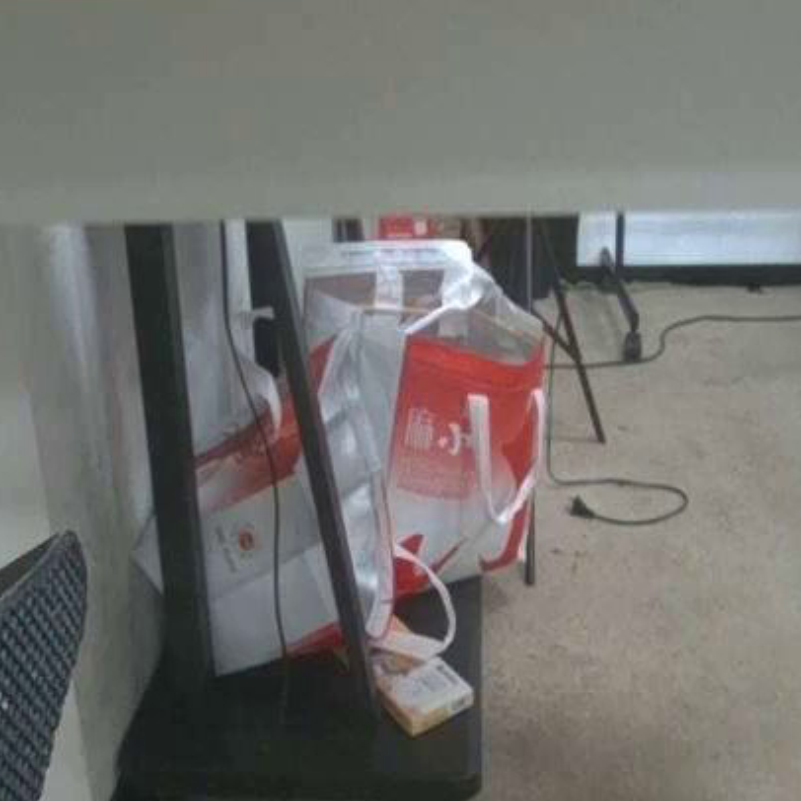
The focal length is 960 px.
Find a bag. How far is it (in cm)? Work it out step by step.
Location: (452, 360)
Edge pixels: (371, 425), (545, 355)
Size in the image = sqrt((545 - 371)**2 + (425 - 355)**2) = 188 px
Real size ~ 23.0 cm
Depth = focal length * real size / size in the image = 960 * 23.0 / 188 = 117.4 cm
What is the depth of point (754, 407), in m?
2.022
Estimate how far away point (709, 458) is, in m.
1.824
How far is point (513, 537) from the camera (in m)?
1.325
